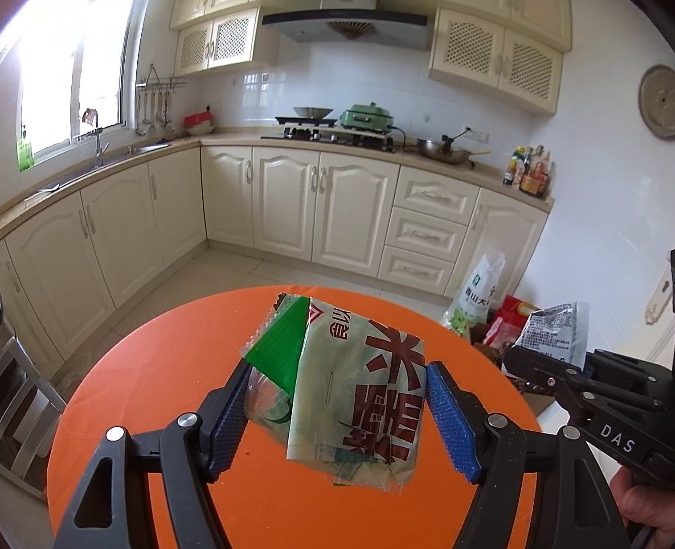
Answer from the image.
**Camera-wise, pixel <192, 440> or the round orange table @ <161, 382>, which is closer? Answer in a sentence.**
The nearer one is pixel <192, 440>.

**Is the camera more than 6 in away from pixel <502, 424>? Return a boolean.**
false

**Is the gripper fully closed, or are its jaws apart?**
Jaws apart

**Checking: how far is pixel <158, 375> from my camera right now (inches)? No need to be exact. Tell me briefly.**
9 in from the camera.

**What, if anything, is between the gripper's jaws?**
A crumpled plastic wrapper with green and white areas and dark red Chinese characters is between the jaws.

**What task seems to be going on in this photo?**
Clearing up used wrappers

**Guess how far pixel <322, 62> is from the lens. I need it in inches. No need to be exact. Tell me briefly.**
Roughly 63 in.

